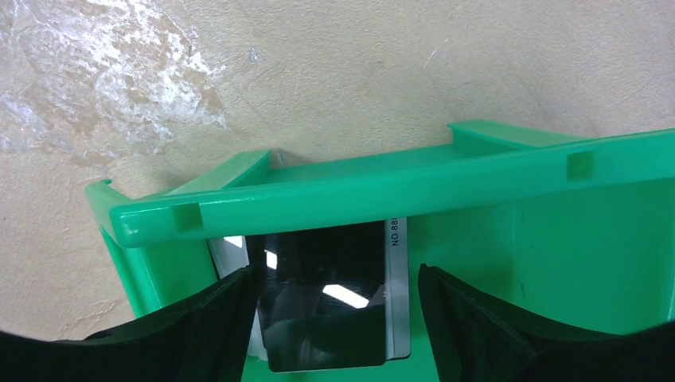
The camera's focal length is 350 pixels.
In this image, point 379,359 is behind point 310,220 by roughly 7.7cm.
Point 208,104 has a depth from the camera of 14.5cm.
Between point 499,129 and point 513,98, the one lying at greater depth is point 513,98.
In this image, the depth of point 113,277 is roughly 16.6cm.
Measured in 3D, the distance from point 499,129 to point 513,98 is 3.2cm.
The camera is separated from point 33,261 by 16.2cm.
